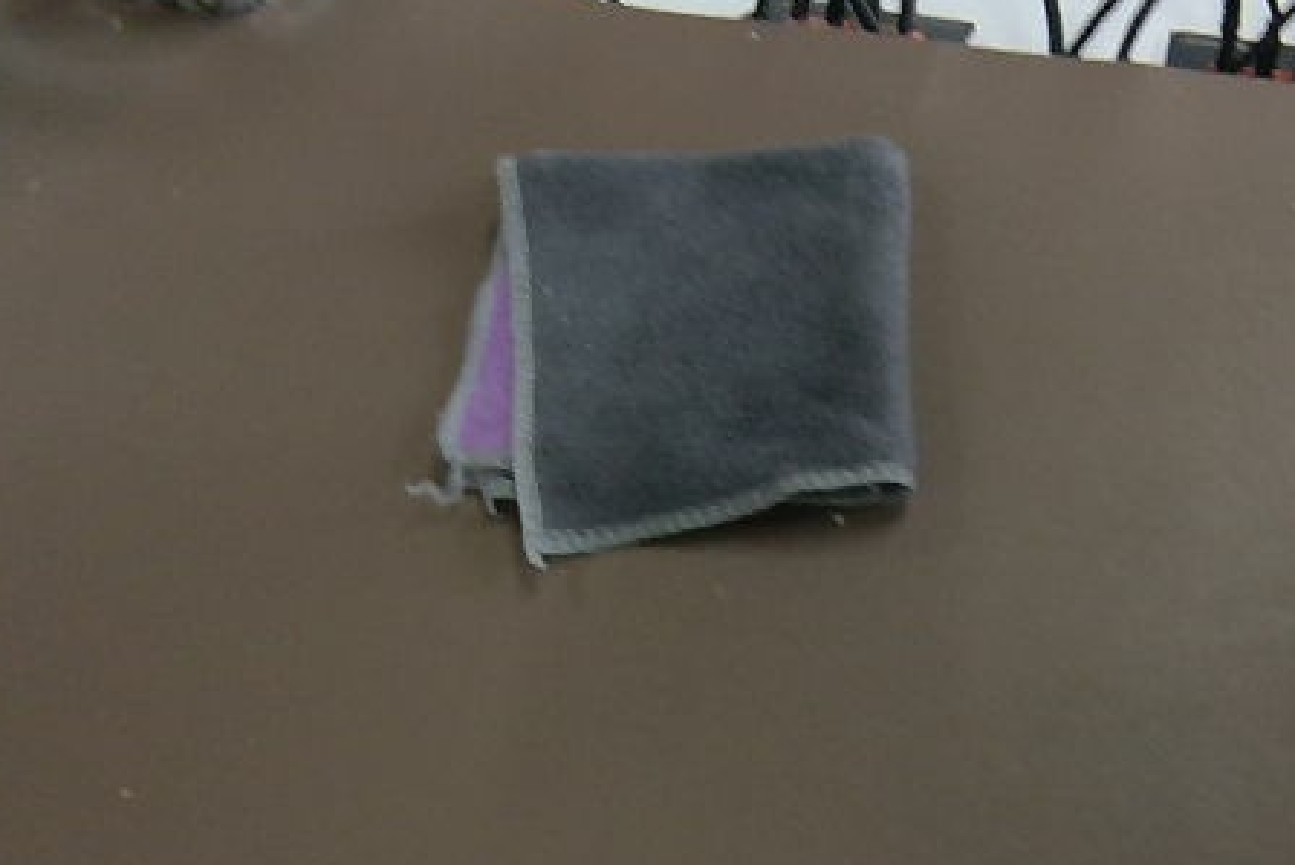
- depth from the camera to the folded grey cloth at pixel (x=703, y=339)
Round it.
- I'd estimate 0.38 m.
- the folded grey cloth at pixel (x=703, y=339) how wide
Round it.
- That'd be about 0.13 m.
